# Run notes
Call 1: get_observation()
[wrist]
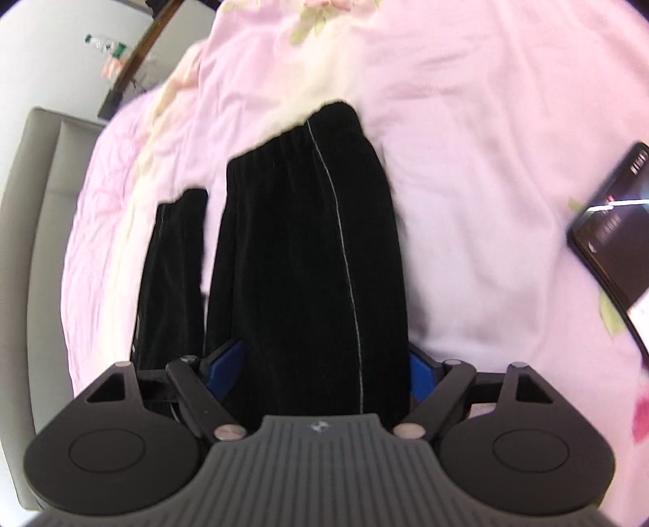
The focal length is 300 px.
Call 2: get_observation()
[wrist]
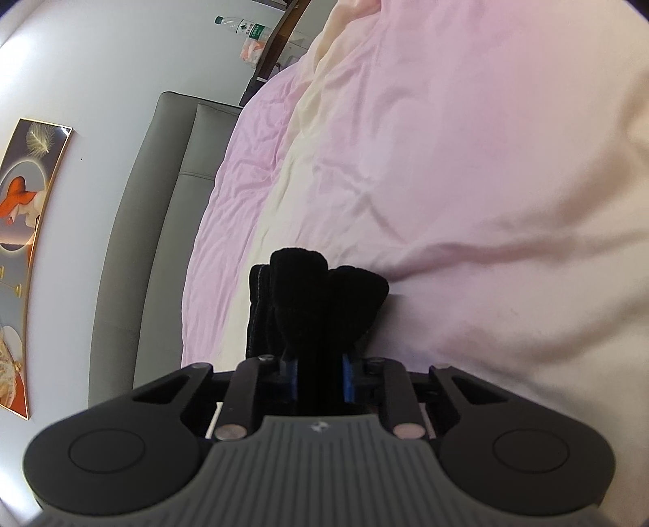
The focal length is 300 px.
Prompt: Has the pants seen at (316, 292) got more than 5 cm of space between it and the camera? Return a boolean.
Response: True

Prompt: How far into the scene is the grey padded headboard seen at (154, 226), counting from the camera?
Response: 98.6 cm

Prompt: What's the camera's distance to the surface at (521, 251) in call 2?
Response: 9.6 cm

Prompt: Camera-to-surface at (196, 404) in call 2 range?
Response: 7.0 cm

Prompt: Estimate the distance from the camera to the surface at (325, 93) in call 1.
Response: 21.5 cm

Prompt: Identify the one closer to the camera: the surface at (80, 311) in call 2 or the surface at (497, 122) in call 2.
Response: The surface at (497, 122) in call 2

